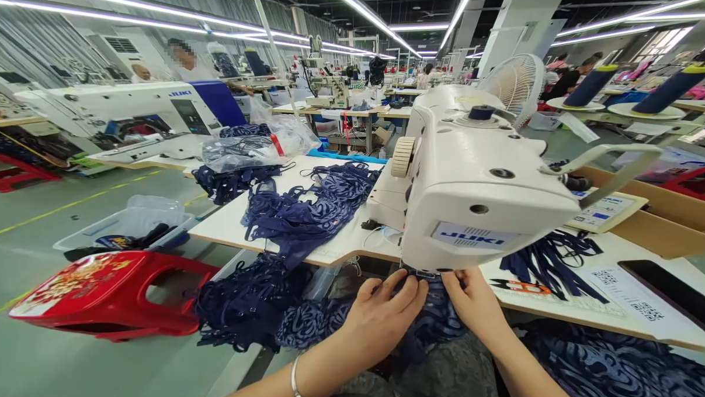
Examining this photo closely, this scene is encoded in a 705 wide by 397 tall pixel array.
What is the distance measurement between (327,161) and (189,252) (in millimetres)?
1374

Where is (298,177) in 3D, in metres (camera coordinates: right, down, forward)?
(-0.204, -0.105, 0.743)

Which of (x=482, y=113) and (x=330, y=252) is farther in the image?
(x=330, y=252)

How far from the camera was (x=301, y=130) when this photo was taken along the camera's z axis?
3.375 ft

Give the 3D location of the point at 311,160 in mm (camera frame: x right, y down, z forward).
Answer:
(-172, -218, 827)

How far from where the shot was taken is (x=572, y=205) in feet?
0.280

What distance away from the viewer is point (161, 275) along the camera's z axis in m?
1.553

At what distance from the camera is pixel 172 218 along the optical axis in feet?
4.617

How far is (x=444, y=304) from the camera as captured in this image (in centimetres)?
24.9

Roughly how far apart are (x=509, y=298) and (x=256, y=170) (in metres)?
0.883

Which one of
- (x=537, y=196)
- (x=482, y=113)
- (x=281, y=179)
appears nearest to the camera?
(x=537, y=196)

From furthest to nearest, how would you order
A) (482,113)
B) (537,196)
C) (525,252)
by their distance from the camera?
1. (525,252)
2. (482,113)
3. (537,196)

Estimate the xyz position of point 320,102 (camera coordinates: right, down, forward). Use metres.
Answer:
(-0.326, -1.330, 2.000)

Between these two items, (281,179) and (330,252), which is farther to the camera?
(281,179)

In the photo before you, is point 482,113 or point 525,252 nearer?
point 482,113

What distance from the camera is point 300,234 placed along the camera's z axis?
442mm

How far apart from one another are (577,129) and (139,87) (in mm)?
1519

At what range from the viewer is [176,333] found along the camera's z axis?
1034 mm

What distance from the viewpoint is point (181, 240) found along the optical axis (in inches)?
52.47

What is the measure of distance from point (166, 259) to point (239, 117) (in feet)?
3.611

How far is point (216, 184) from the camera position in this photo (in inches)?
30.87

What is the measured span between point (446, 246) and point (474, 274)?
0.168 meters

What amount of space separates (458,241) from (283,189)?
64.6 centimetres
